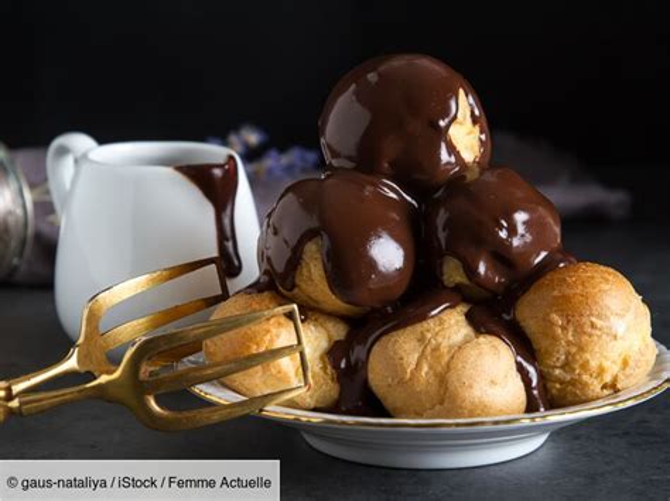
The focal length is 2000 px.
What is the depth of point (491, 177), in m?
0.630
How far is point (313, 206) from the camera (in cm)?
62.5
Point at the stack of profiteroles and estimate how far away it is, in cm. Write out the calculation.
Position in the image: (428, 271)
Opposite edges: (289, 186), (619, 390)
Span in pixels = sqrt((619 - 289)^2 + (390 - 186)^2) = 388 px
Actual span: about 12.1 cm
Depth = focal length * actual span / span in pixels = 2000 * 12.1 / 388 = 62.4 cm
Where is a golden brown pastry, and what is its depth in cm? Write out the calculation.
Position in the image: (445, 371)
Opposite edges: (369, 361), (522, 381)
Span in pixels = sqrt((522 - 369)^2 + (381 - 361)^2) = 154 px
Actual span: about 4.7 cm
Depth = focal length * actual span / span in pixels = 2000 * 4.7 / 154 = 61.0 cm
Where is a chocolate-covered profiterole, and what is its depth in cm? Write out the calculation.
Position in the image: (404, 122)
Opposite edges: (324, 110), (488, 133)
Span in pixels = sqrt((488 - 324)^2 + (133 - 110)^2) = 166 px
Actual span: about 5.3 cm
Depth = focal length * actual span / span in pixels = 2000 * 5.3 / 166 = 63.9 cm
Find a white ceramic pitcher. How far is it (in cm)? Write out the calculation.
Position in the image: (137, 223)
Opposite edges: (61, 220), (256, 226)
Span in pixels = sqrt((256 - 61)^2 + (226 - 220)^2) = 195 px
Actual span: about 7.1 cm
Depth = focal length * actual span / span in pixels = 2000 * 7.1 / 195 = 72.8 cm
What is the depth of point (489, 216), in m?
0.618
